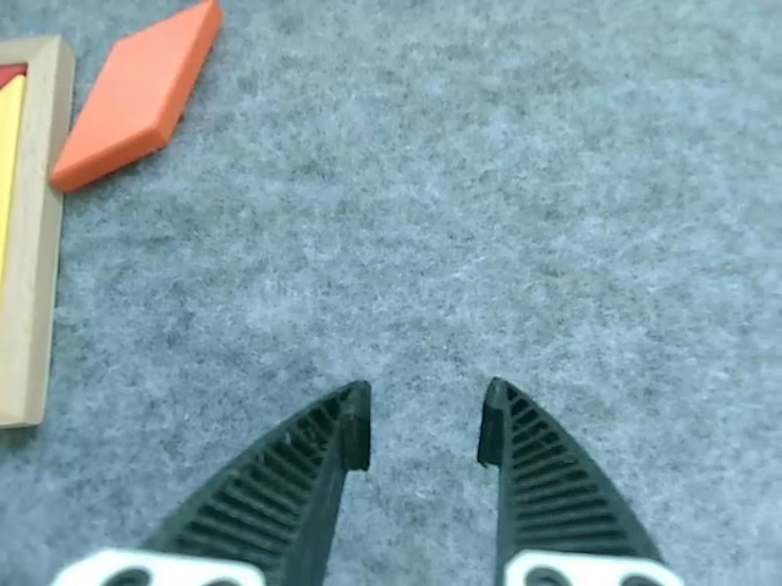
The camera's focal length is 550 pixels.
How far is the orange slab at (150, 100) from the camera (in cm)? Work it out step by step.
Physical size: about 2.7 cm
Edges: (99, 75), (179, 115)
Apparent size = sqrt((179 - 99)^2 + (115 - 75)^2) = 89 px
Distance from the camera = focal length * physical size / apparent size = 550 * 2.7 / 89 = 16.7 cm
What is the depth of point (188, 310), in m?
0.155
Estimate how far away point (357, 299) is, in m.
0.154
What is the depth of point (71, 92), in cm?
17.6
